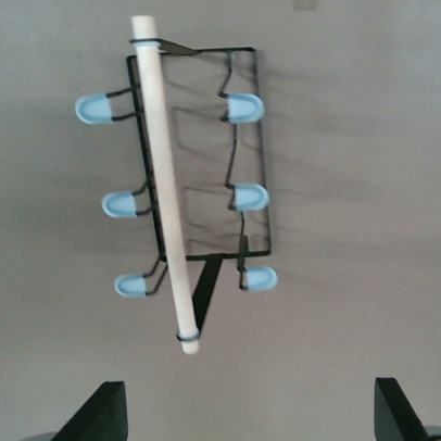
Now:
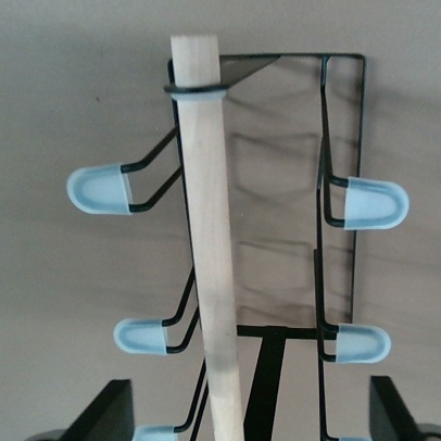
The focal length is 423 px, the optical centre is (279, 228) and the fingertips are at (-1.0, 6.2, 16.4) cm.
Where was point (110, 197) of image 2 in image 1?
[100, 113]
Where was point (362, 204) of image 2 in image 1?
[237, 106]
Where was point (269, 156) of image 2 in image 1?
[201, 122]
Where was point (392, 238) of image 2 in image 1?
[291, 175]
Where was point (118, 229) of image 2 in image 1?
[100, 178]
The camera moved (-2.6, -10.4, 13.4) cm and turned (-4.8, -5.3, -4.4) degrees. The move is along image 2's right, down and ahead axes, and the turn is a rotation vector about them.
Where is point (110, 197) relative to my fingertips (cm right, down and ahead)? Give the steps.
Same point in image 1: (100, 113)
Lens distortion: small
Without the rotation = (100, 113) rotated by (4.8, 5.3, 4.4) degrees = (151, 67)
Parallax in y = 67 - 197 = -130 px
Pixels from centre = 67 - 228 = -161 px
Depth = (focal length * move down - pixels from centre * move ahead) / parallax = (423 * (-10.4) - (-161) * 13.4) / (-130) = (-4399.2 - (-2157.4)) / (-130) = -2241.8 / (-130) = 17.2 cm
Right of the camera = (x - centre x) * depth / focal length = (110 - 279) * 17.2 / 423 = -6.9 cm
Down from the camera = (y - centre y) * depth / focal length = (197 - 228) * 17.2 / 423 = -1.3 cm
From the fingertips = (right, down, depth) - fingertips = (-6.9, -1.3, 17.2) - (-1.0, 6.2, 16.4) = (-5.9, -7.5, 0.8) cm
If I closed now, would that point be between the fingertips? no
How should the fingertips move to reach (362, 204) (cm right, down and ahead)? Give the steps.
Same point in image 1: (237, 106)
Lens distortion: small
Without the rotation = (237, 106) rotated by (4.8, 5.3, 4.4) degrees = (287, 66)
Parallax in y = 66 - 204 = -138 px
Pixels from centre = 66 - 228 = -162 px
Depth = (focal length * move down - pixels from centre * move ahead) / parallax = (423 * (-10.4) - (-162) * 13.4) / (-138) = (-4399.2 - (-2170.8)) / (-138) = -2228.4 / (-138) = 16.1 cm
Right of the camera = (x - centre x) * depth / focal length = (362 - 279) * 16.1 / 423 = 3.2 cm
Down from the camera = (y - centre y) * depth / focal length = (204 - 228) * 16.1 / 423 = -0.9 cm
From the fingertips = (right, down, depth) - fingertips = (3.2, -0.9, 16.1) - (-1.0, 6.2, 16.4) = (4.2, -7.1, -0.3) cm
If I closed now, would that point be between the fingertips? no
